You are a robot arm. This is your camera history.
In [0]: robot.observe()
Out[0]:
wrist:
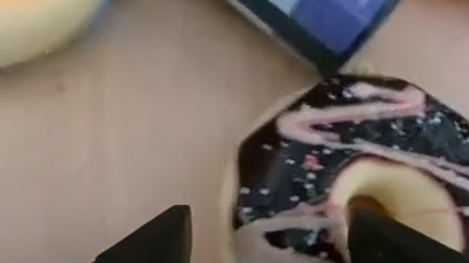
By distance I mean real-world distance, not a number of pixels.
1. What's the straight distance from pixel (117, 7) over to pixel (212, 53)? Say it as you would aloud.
thirty-four millimetres
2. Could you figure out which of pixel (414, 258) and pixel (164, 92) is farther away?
pixel (164, 92)
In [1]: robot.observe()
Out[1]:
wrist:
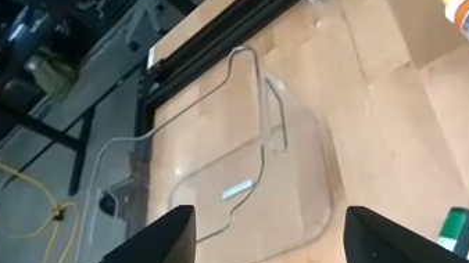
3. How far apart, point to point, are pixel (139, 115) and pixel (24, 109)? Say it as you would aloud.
four thousand twenty-seven millimetres
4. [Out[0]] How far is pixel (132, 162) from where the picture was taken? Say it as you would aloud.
one hundred thirty-two millimetres
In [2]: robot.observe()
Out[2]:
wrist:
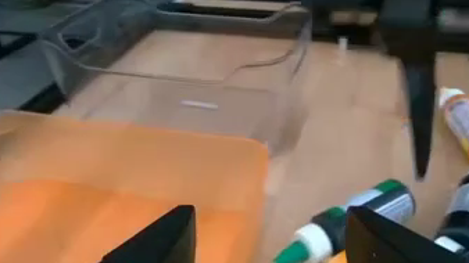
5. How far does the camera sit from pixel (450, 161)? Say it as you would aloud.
four hundred twenty-four millimetres
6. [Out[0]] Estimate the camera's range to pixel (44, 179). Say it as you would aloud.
one hundred twenty-six millimetres
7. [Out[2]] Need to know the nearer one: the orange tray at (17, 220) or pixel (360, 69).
the orange tray at (17, 220)
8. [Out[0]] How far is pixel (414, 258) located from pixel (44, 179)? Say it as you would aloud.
ninety-eight millimetres
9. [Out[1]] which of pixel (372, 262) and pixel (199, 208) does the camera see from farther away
pixel (199, 208)
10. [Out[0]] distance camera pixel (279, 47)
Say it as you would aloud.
one hundred fifty-two millimetres
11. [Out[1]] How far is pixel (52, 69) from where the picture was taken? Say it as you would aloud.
three thousand eight hundred six millimetres
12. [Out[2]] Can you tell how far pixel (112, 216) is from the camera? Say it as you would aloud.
three hundred seventy-three millimetres
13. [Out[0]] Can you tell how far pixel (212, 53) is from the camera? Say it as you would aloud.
one hundred forty-seven millimetres
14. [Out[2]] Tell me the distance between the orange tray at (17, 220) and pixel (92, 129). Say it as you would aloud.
one hundred one millimetres
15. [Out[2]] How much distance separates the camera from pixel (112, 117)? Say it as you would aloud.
five hundred thirteen millimetres
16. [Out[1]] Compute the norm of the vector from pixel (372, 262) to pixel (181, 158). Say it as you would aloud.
five hundred thirty millimetres
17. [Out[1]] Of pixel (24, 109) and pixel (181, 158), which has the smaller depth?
pixel (181, 158)
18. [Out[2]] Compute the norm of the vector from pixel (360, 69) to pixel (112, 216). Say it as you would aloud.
three hundred eighty-five millimetres
